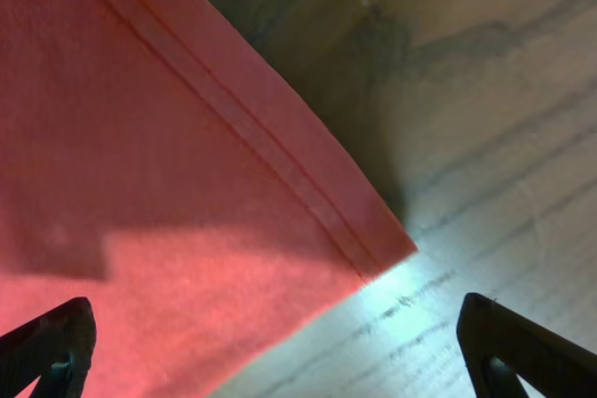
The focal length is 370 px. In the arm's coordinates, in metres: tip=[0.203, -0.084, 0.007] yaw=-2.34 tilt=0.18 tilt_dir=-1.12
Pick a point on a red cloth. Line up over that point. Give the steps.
Red cloth: at (135, 180)
Where the gripper would land: (268, 284)
Offset right in the picture ≈ -0.038 m
Offset up in the picture ≈ 0.035 m
Picture right, in the arm's axes = (cos(yaw), sin(yaw)) = (cos(-2.34), sin(-2.34)) = (-0.696, -0.718)
Picture up, in the arm's axes = (-sin(yaw), cos(yaw)) = (0.718, -0.696)
Move = offset right × picture right + offset up × picture up = -0.038 × (-0.696, -0.718) + 0.035 × (0.718, -0.696) = (0.052, 0.003) m
Target = tip + move = (0.203, -0.084) + (0.052, 0.003) = (0.255, -0.081) m
Distance to move = √(0.052² + 0.003²) = 0.052 m
Lined up to begin with (within 0.02 m)? 0.052 ≥ 0.02, so no
